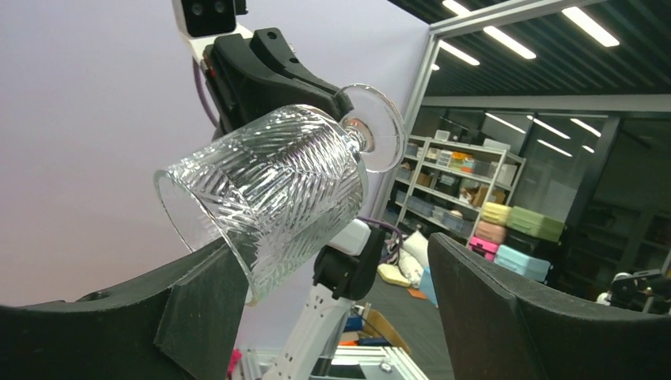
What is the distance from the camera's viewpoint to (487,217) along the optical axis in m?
4.024

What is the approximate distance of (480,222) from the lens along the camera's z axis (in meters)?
4.070

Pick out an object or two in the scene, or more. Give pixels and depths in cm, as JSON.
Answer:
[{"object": "mug", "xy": [269, 198], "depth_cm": 12.3}]

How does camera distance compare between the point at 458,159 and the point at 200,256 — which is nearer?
the point at 200,256

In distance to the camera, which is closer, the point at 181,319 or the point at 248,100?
the point at 181,319

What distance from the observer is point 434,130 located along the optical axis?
5.412 metres

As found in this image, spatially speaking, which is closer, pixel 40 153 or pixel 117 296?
pixel 117 296

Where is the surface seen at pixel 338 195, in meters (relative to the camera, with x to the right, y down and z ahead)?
(-0.001, 0.001, 0.147)

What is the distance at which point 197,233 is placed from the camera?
143 mm

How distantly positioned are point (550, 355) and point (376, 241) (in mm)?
497

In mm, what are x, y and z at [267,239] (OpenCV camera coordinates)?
(-27, 17, 123)

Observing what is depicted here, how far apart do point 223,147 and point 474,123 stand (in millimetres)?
5371

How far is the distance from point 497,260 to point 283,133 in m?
4.137

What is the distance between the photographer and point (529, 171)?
437.9cm

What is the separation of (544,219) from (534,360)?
4.184 m

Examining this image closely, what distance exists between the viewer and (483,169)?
4.360 metres

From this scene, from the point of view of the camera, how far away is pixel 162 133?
0.680m

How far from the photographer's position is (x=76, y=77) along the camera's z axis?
0.604 meters
